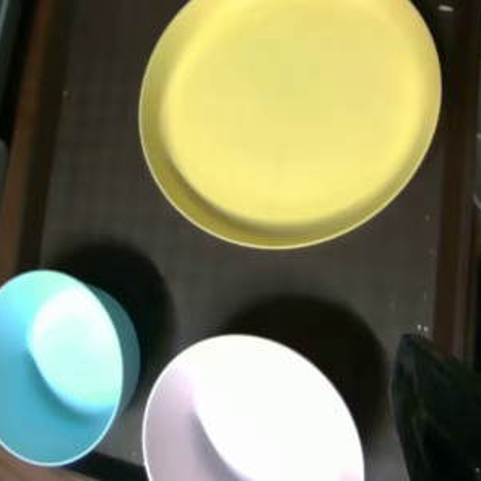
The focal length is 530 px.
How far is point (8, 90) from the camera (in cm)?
44.1
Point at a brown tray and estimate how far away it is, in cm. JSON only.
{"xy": [333, 296], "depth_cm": 31.3}
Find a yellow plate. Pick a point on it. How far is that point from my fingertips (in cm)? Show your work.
Where the fingertips would meet: pixel (171, 380), depth ≈ 9.5 cm
Yellow plate: pixel (291, 88), depth ≈ 33.9 cm
Ahead = object depth − fingertip depth = 33.9 − 9.5 = 24.4 cm
Right of the fingertips ≈ 7.7 cm
Down from the fingertips ≈ -9.8 cm
Straight-line distance = √(ahead² + right² + down²) = √(24.4² + 7.7² + (-9.8)²) = 27.4 cm
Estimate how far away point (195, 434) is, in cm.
32.0
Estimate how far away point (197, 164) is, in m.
0.358
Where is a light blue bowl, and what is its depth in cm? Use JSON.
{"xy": [56, 353], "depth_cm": 38.5}
